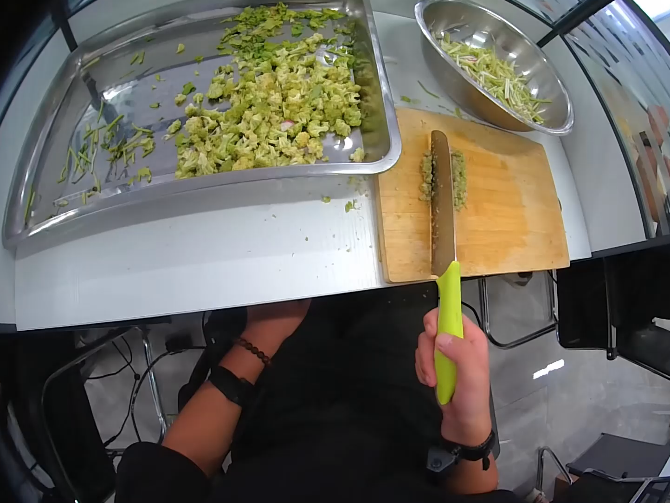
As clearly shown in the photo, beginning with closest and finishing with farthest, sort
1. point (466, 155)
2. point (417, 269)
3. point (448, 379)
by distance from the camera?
point (448, 379), point (417, 269), point (466, 155)

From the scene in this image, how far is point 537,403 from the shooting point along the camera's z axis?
41.96 inches

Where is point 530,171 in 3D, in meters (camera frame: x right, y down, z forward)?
(0.289, -0.131, 0.348)

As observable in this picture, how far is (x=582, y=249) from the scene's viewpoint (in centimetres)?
39.4

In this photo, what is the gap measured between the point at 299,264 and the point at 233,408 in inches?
8.18

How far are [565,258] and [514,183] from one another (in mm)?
147

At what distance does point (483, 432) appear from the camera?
0.740ft

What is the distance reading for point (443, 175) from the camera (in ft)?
0.927

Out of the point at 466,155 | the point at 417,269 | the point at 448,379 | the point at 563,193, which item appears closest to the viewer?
the point at 448,379

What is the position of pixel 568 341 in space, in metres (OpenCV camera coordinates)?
(0.792, 0.305, 0.703)

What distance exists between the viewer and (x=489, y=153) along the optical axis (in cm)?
33.8

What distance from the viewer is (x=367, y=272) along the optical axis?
296 millimetres

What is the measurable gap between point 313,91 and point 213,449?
1.555ft

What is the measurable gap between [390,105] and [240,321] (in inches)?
14.01

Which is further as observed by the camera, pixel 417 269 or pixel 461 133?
pixel 461 133

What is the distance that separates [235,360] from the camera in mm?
347

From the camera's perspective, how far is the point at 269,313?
0.401 metres

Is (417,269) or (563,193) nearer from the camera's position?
(417,269)

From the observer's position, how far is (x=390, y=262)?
11.20 inches

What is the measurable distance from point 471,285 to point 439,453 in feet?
3.300

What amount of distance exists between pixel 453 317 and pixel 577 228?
412mm

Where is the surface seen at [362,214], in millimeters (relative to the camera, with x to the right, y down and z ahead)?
(29, -41, 309)
